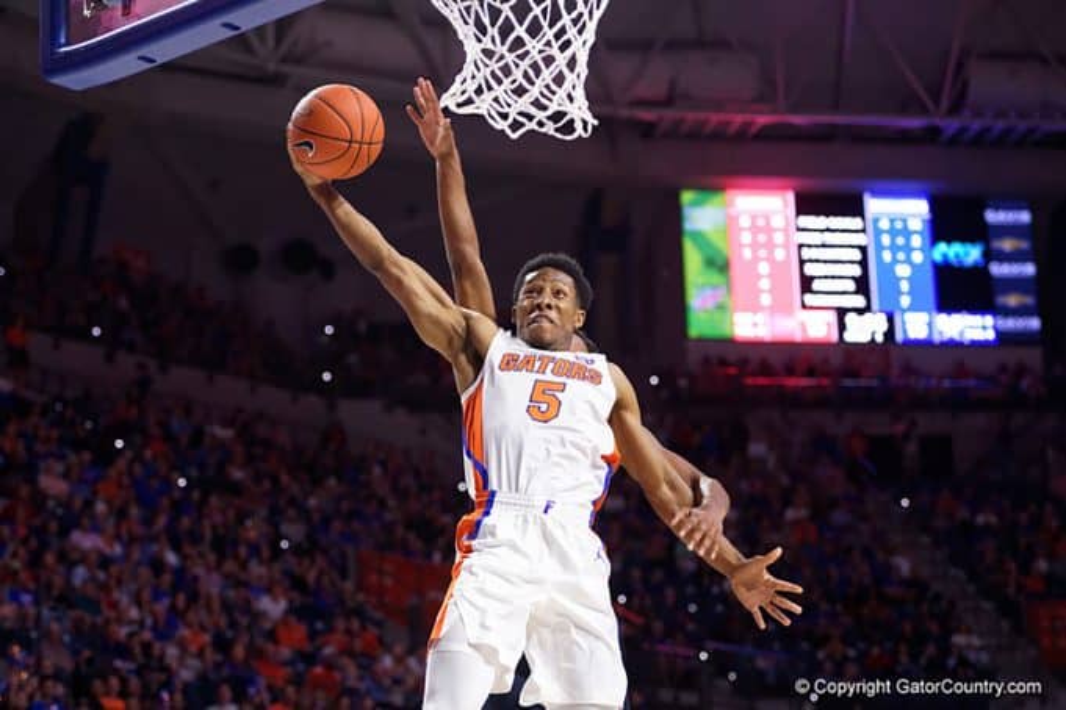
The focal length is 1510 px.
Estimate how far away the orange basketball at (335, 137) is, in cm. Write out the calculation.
Endpoints: (285, 132), (385, 132)
Physical size ~ 31.1 cm
Apparent size = 385 - 285 = 100 px
Depth = focal length * physical size / apparent size = 1510 * 31.1 / 100 = 469.6 cm
